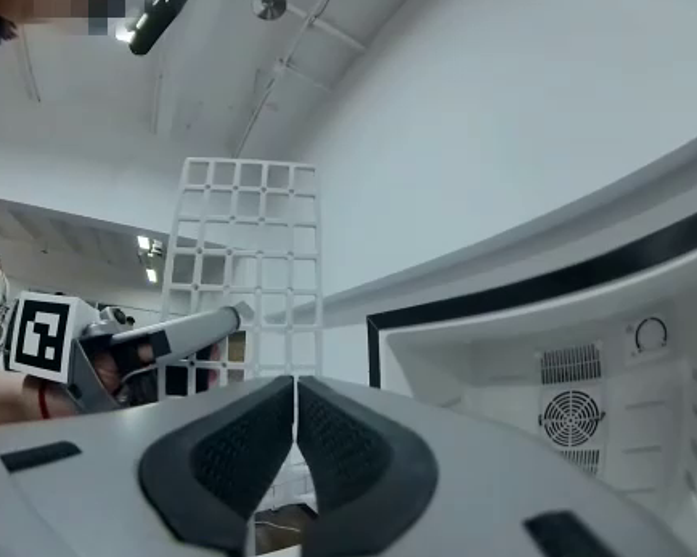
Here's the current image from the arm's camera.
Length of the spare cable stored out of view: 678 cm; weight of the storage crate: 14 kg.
Q: Which object lies further away from the lens, the surface at 383,150 or the surface at 119,275?
A: the surface at 119,275
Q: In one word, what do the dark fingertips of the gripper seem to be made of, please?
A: Rubber
Q: How far do you reckon the shelf at 241,264 is from the surface at 383,150? I need it in meters.
A: 1.76 m
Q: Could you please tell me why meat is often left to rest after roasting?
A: Resting lets the juices settle back through the meat, so it stays moist when sliced.
Q: The surface at 175,175 — depth? I need it in meters.
A: 1.87 m
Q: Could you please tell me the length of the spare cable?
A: 678 cm
Q: Find the depth of the shelf at 241,264. I need it in meters.
A: 2.27 m
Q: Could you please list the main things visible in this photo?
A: There is a dark-tipped gripper, a white wire-like grid, a second hand-held device with a black-and-white square marker, a white cabinet interior with a round vent, and ceiling lights.
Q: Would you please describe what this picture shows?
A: A gripper with dark fingers points toward a white grid rack held up beside an open, white-lined appliance, with another hand-held device on the left.
